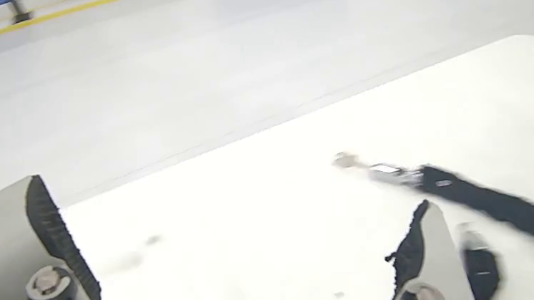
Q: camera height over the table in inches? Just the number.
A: 12.4
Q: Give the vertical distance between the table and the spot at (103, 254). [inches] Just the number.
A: 1.4
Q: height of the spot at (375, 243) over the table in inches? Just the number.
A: 0.0
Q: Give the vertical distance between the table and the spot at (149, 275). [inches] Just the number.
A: 1.4
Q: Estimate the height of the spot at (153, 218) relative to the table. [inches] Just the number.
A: 1.4
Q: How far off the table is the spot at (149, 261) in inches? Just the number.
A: 1.4
